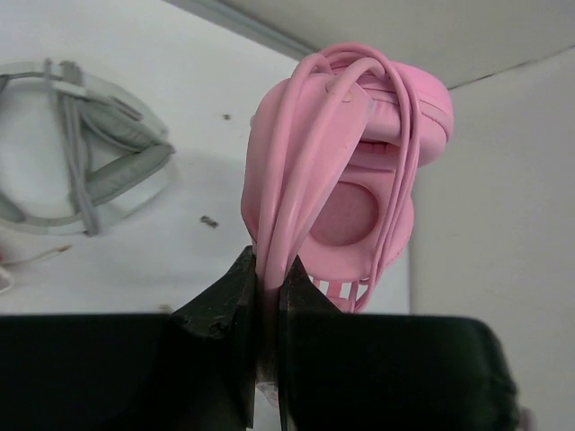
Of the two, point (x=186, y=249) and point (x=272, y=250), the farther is point (x=186, y=249).
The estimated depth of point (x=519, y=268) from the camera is 0.70 meters.
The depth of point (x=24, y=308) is 0.37 meters.
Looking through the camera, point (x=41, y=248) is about 0.39 meters away.
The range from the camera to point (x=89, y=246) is 0.42 meters.
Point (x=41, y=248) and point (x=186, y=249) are 0.17 meters apart.
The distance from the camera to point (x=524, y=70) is 0.72 meters.
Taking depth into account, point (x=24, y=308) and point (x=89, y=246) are 0.09 meters apart.
